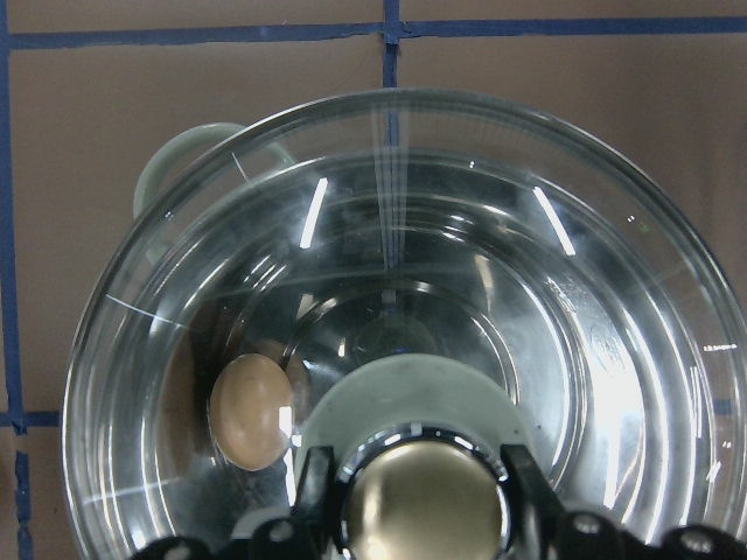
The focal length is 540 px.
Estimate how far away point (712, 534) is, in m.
0.10
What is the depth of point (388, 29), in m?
0.33
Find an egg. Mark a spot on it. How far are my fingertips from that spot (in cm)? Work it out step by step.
Where the fingertips would meet: pixel (415, 475), depth ~ 16.0 cm
Egg: pixel (250, 408), depth ~ 26.5 cm
Forward = object depth - fingertip depth = 26.5 - 16.0 = 10.5 cm
Right of the fingertips ~ -7.3 cm
Down from the fingertips ~ 0.5 cm
Total distance = sqrt(forward**2 + right**2 + down**2) = sqrt(10.5**2 + (-7.3)**2 + 0.5**2) = 12.8 cm
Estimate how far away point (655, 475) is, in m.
0.21
